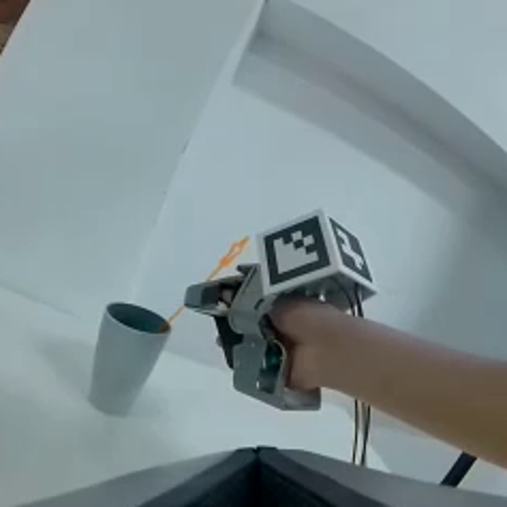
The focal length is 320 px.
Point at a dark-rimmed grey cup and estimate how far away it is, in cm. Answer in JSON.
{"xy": [129, 358], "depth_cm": 33.8}
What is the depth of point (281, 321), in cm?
26.3
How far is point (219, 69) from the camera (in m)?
0.489
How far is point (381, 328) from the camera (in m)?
0.230
